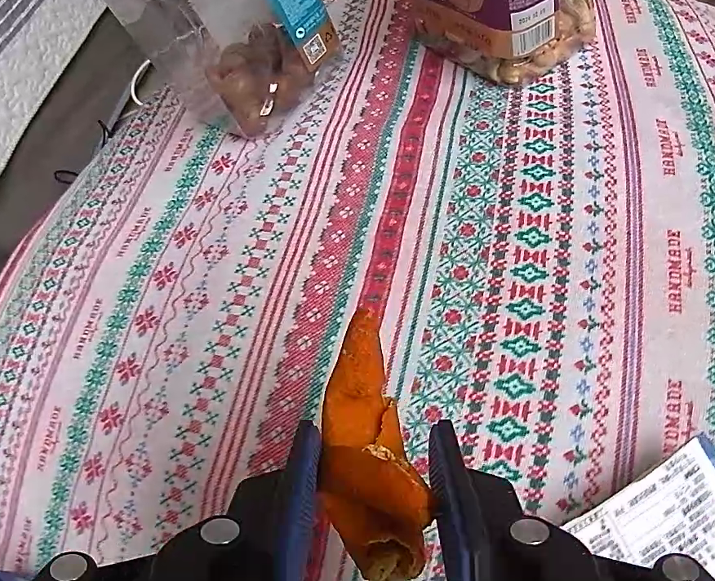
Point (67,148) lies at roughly 69.1 cm from the camera.
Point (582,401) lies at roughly 18.1 cm from the camera.
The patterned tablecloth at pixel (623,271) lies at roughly 19.9 cm from the camera.
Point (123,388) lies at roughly 24.5 cm from the camera.
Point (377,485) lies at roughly 10.1 cm from the camera.
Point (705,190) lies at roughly 19.7 cm from the camera.
